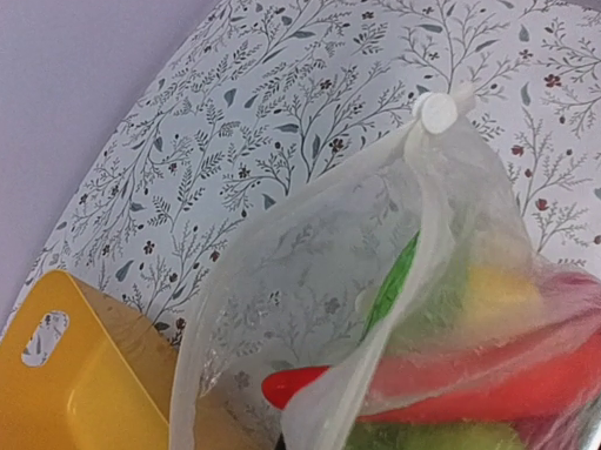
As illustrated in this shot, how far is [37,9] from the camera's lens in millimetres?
425

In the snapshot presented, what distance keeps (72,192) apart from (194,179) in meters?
0.27

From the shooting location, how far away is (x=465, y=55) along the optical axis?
0.38 metres

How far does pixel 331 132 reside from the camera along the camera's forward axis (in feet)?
1.34

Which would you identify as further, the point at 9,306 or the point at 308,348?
the point at 9,306

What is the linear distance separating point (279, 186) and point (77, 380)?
32.7cm

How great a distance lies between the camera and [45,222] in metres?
0.55

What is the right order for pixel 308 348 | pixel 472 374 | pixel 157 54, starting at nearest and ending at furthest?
pixel 472 374 → pixel 308 348 → pixel 157 54

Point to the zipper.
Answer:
(423, 219)

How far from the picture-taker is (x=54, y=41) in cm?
46.6

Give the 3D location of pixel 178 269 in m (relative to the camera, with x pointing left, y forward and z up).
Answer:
(0.131, 0.415, -0.048)

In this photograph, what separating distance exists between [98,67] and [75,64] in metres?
0.04

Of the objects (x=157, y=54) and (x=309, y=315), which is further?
(x=157, y=54)

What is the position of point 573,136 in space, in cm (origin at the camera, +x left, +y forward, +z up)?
(-24.8, 30.2, 8.2)

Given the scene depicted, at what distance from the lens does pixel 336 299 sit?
32.9 cm

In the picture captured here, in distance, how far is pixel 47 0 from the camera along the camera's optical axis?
432 millimetres

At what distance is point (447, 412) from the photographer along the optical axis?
14.5 centimetres

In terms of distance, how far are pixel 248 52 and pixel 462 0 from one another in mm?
297
